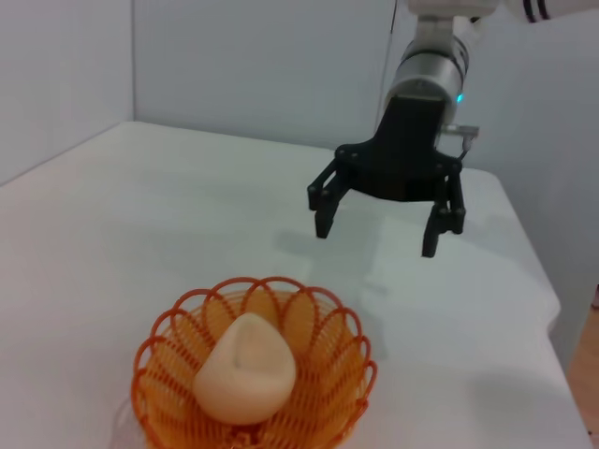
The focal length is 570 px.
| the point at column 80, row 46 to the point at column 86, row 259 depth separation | 8.6 in |
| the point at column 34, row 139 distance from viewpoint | 26.5 in |
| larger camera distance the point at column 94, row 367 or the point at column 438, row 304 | the point at column 438, row 304 |
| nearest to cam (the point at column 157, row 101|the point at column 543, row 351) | the point at column 543, row 351 |
